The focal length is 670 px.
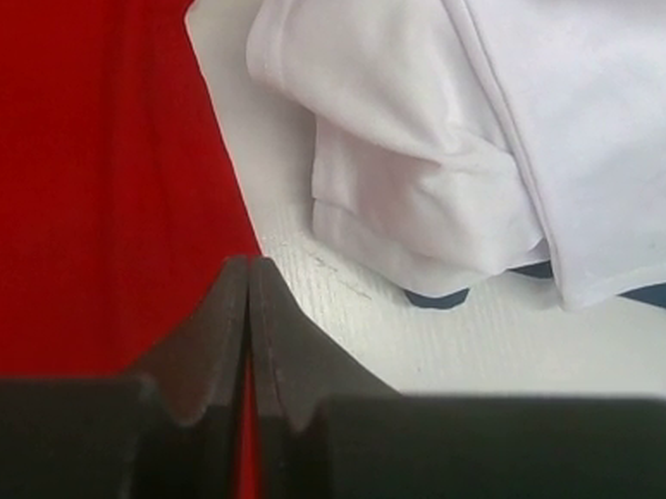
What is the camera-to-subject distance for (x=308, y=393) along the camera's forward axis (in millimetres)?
78

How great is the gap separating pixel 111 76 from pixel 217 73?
2.26 inches

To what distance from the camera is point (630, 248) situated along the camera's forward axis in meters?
0.332

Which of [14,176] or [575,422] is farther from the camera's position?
[14,176]

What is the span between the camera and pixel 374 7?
248 millimetres

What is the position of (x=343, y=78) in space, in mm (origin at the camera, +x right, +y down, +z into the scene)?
(4, -67, 262)

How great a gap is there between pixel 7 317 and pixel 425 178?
211 mm

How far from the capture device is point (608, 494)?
34 millimetres

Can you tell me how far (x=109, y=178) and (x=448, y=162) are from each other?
17.3 cm

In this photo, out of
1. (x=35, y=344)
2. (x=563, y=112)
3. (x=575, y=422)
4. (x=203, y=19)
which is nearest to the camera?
(x=575, y=422)

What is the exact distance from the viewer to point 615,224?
31.0cm

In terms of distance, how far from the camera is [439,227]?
0.283m

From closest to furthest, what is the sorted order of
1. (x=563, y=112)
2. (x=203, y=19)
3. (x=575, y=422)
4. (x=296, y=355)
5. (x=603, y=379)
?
(x=575, y=422) → (x=296, y=355) → (x=563, y=112) → (x=203, y=19) → (x=603, y=379)

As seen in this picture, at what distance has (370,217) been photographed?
31.7 centimetres

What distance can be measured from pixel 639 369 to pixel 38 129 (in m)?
0.353

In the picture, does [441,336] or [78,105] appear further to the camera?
[441,336]

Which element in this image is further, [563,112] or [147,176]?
[147,176]

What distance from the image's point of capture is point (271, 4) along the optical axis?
0.272 m

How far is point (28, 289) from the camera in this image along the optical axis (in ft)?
1.053

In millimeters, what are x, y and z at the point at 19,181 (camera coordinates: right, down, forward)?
(-159, -34, 323)

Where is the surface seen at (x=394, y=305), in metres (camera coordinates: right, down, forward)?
(0.032, 0.029, 0.370)

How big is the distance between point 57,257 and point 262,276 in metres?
0.232

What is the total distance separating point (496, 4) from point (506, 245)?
0.098 metres
